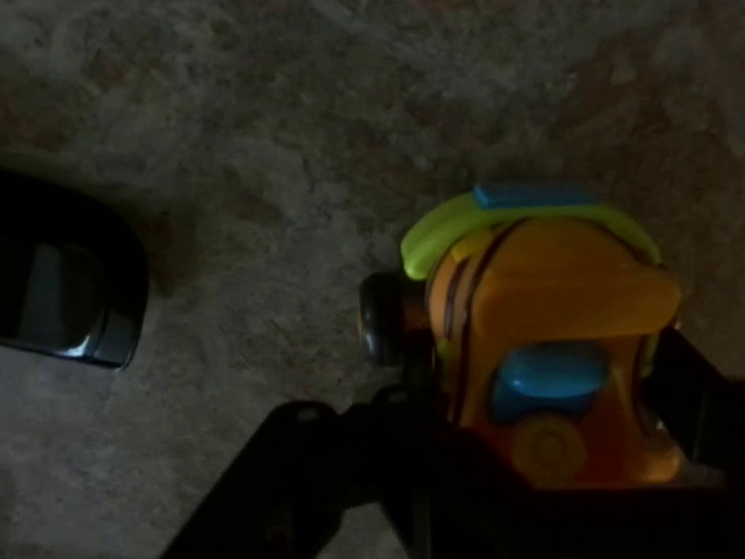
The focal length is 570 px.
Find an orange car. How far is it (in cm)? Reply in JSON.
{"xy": [519, 317], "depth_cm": 13.2}
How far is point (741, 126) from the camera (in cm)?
18.5
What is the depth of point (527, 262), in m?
0.13
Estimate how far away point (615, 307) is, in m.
0.13
